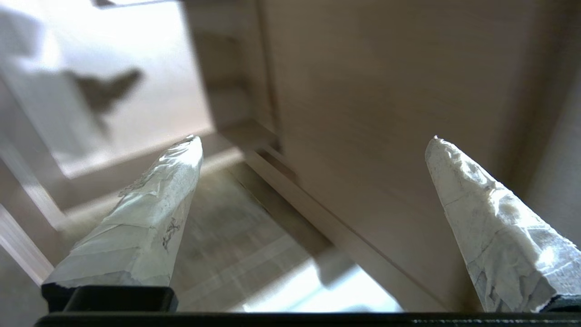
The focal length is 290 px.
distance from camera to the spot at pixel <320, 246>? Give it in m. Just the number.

0.492

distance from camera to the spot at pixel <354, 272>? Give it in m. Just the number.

0.461

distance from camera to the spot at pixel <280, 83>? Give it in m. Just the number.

0.433

